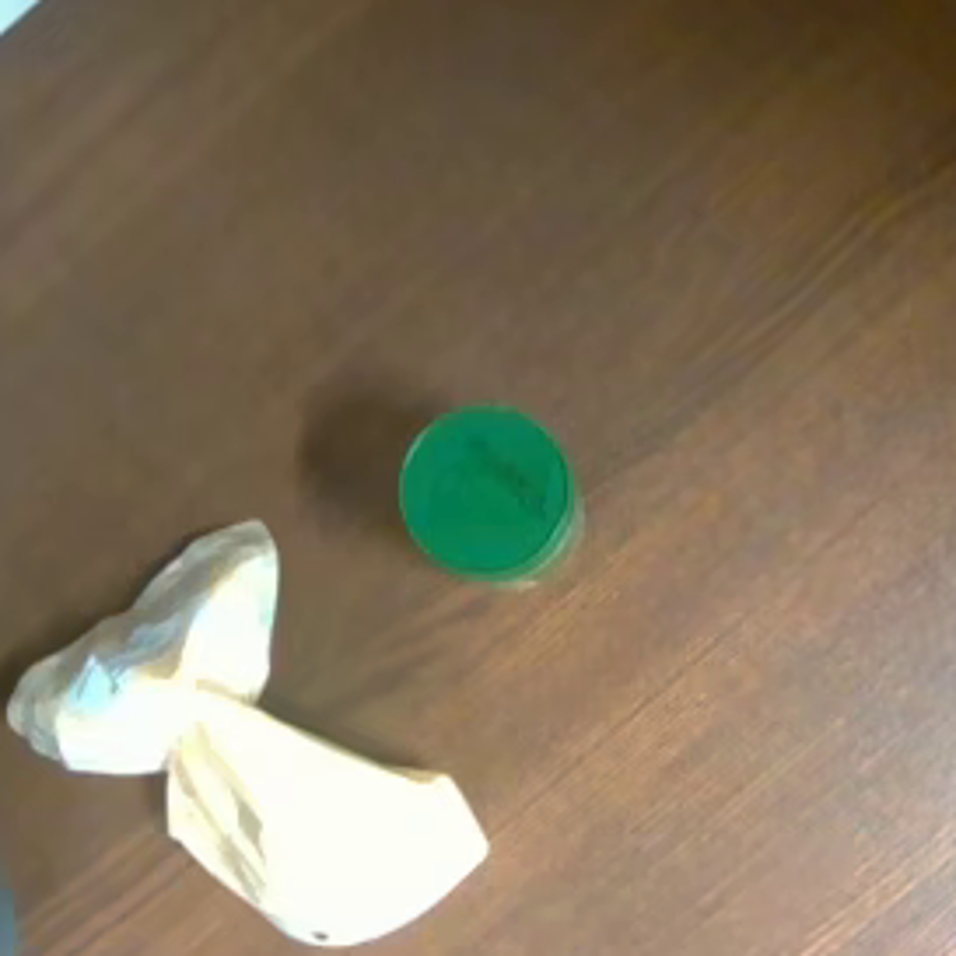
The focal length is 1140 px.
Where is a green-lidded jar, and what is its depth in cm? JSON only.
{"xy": [488, 485], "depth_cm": 43.6}
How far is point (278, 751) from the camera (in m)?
0.447
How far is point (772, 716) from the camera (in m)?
0.467
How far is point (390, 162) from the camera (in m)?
0.575
